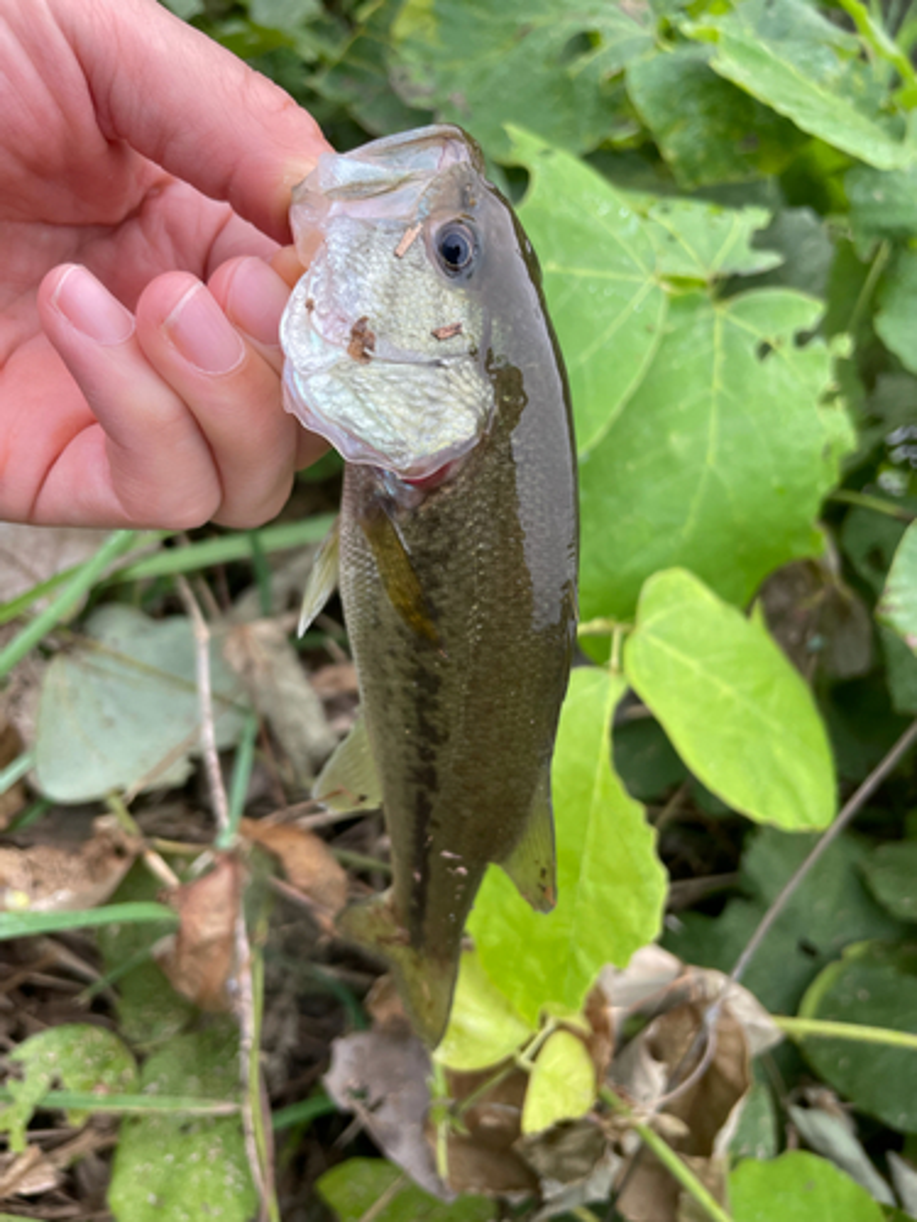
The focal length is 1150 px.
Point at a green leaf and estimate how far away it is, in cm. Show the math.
Location: (583, 871)
Endpoints: (534, 1022), (619, 675)
Span in the image = √((619 - 534)² + (1022 - 675)²) = 357 px
Real span ≈ 8.5 cm
Distance = focal length · real span / span in the image = 1150 · 8.5 / 357 = 27.4 cm
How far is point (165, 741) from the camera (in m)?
0.34
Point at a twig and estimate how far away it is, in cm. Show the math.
Location: (206, 712)
Endpoints: (184, 578), (226, 846)
Span in the image = √((226 - 184)² + (846 - 578)²) = 271 px
Real span ≈ 7.9 cm
Distance = focal length · real span / span in the image = 1150 · 7.9 / 271 = 33.5 cm
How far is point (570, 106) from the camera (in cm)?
34.4
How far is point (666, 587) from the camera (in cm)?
28.3
